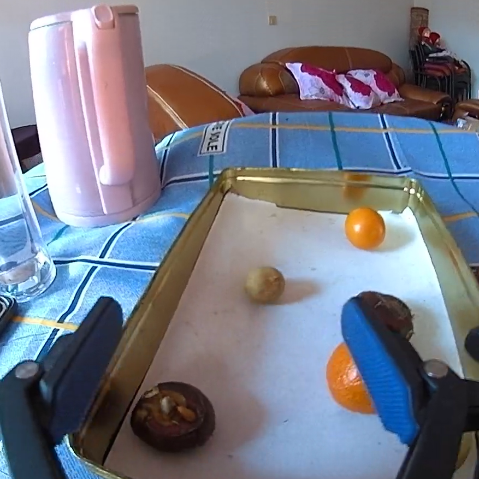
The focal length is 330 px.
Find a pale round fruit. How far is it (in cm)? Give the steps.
Pixel: (265, 285)
Opposite edges: (244, 285), (285, 285)
Size in the image = 285 − 244 = 41 px
True size ≈ 2.8 cm
Distance from the camera = focal length × true size ÷ size in the image = 330 × 2.8 ÷ 41 = 22.5 cm
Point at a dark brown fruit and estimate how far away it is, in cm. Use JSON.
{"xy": [390, 312], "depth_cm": 17.1}
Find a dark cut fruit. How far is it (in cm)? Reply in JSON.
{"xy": [173, 416], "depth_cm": 13.0}
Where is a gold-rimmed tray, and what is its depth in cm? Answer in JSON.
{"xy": [185, 233], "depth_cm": 23.5}
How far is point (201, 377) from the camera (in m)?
0.175
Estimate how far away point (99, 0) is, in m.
1.825
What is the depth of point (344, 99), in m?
2.314
